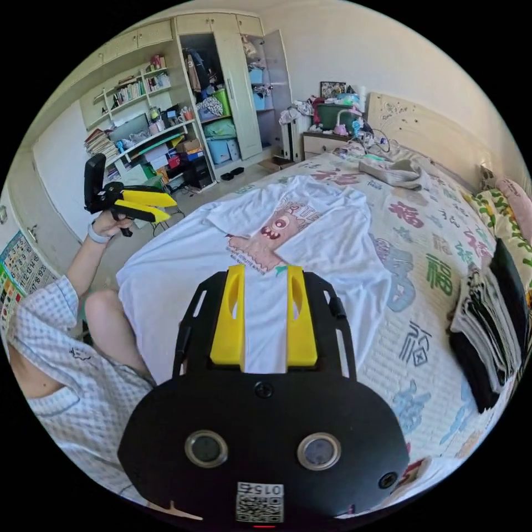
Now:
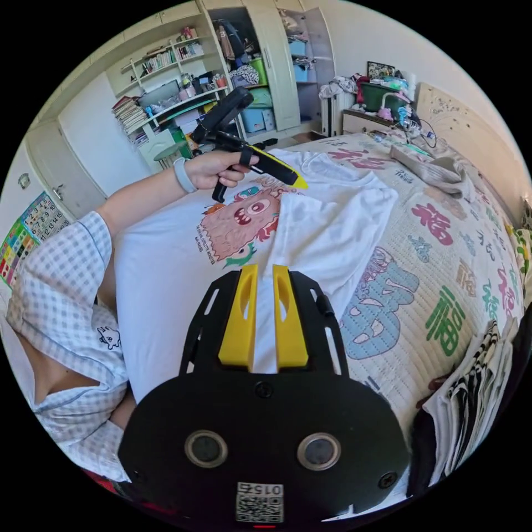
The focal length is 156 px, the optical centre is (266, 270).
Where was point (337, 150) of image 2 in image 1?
[316, 172]
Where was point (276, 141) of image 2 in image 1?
[242, 169]
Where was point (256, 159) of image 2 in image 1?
moved
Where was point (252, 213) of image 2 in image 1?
[277, 231]
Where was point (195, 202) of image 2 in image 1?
[211, 228]
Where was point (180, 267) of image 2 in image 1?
hidden
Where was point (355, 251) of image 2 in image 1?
[366, 245]
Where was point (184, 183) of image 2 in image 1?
moved
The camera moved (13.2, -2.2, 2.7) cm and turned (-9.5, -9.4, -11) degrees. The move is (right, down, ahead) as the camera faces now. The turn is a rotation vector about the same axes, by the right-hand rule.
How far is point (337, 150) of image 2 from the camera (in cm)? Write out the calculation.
In image 1: (316, 172)
Lens distortion: too large to triangulate
Depth by eye ≈ 43.5 cm
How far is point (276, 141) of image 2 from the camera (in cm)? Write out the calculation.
In image 1: (242, 169)
Lens distortion: too large to triangulate
Depth by eye ≈ 158.4 cm
